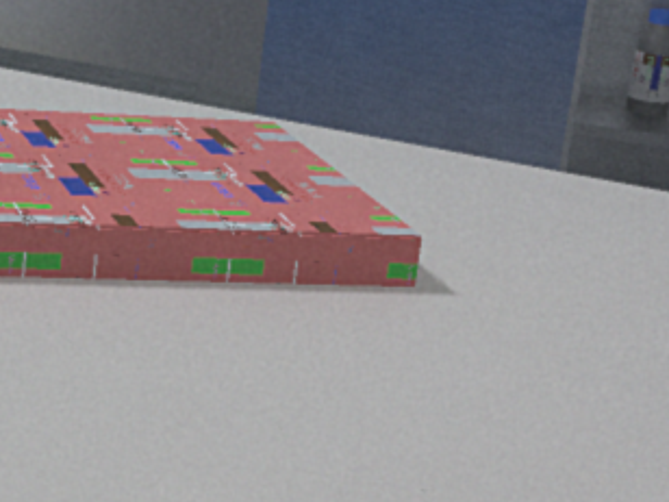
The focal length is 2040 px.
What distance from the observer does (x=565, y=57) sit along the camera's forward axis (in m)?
1.960

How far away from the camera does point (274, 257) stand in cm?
65.6

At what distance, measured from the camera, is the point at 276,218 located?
2.198 feet

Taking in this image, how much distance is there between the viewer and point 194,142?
76.4cm

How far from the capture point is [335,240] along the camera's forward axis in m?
0.661

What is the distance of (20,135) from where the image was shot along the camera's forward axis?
73.9cm

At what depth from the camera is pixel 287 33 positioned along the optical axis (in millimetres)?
2144

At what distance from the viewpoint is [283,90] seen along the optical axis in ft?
7.077

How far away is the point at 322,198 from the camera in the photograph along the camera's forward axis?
0.704 meters

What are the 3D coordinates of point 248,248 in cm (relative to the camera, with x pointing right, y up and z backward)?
(-2.7, 0.1, -65.2)
